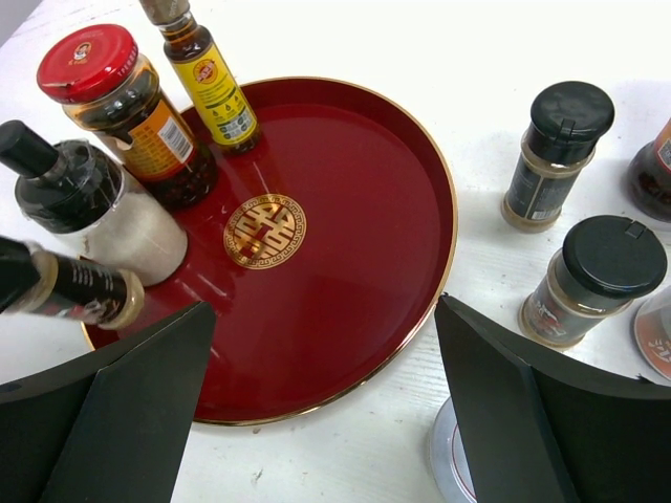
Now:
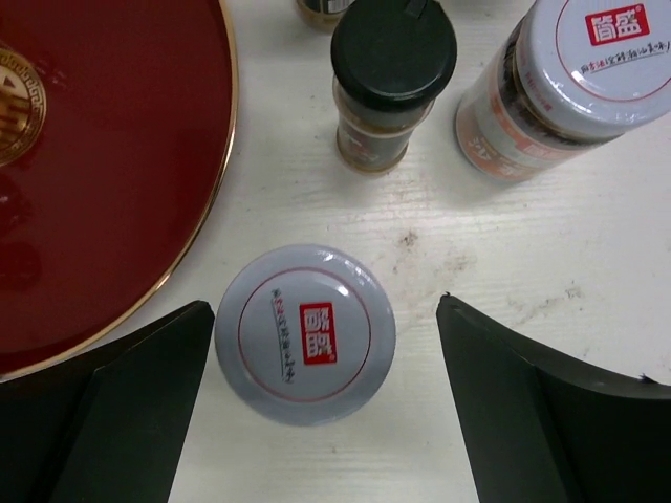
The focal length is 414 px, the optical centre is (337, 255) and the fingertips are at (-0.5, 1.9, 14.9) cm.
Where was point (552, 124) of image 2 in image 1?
out of view
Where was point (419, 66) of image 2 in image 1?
[635, 271]
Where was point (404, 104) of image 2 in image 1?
[618, 293]
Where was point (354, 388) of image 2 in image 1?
out of view
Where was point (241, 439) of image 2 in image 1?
out of view
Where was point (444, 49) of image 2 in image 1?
[656, 264]
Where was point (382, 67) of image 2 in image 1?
[604, 264]
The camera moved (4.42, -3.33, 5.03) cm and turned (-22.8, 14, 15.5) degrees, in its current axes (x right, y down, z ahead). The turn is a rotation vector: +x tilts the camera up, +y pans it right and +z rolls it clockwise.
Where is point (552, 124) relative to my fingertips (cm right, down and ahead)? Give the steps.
In image 1: out of view, so can't triangulate
Estimated depth ≈ 15.3 cm
Right of the camera = (x − centre x) × depth ÷ focal length = (552 − 337) × 15.3 ÷ 414 = 7.9 cm
Down from the camera = (y − centre y) × depth ÷ focal length = (124 − 255) × 15.3 ÷ 414 = -4.8 cm
Offset = (right, down, depth) − fingertips = (7.9, -4.8, 15.3) − (-0.5, 1.9, 14.9) = (8.4, -6.7, 0.4) cm
If I closed now, would that point be between the fingertips? no
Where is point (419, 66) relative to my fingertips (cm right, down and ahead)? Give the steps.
In image 1: (635, 271)
Lens distortion: small
Corrected for the turn = (635, 271) rotated by (22.8, -14, -15.5) degrees = (495, 43)
Shift in x = 495 − 419 = 76 px
Pixels from centre = 495 − 337 = 158 px
Depth = (focal length × move right − pixels from centre × move ahead) ÷ shift = (414 × 4.42 − 158 × 5.03) ÷ 76 = (1829.88 − 794.74) ÷ 76 = 1035.14 ÷ 76 = 13.6 cm
Right of the camera = (x − centre x) × depth ÷ focal length = (419 − 337) × 13.6 ÷ 414 = 2.7 cm
Down from the camera = (y − centre y) × depth ÷ focal length = (66 − 255) × 13.6 ÷ 414 = -6.2 cm
Offset = (right, down, depth) − fingertips = (2.7, -6.2, 13.6) − (-0.5, 1.9, 14.9) = (3.2, -8.1, -1.3) cm
If I closed now, would that point be between the fingertips? no
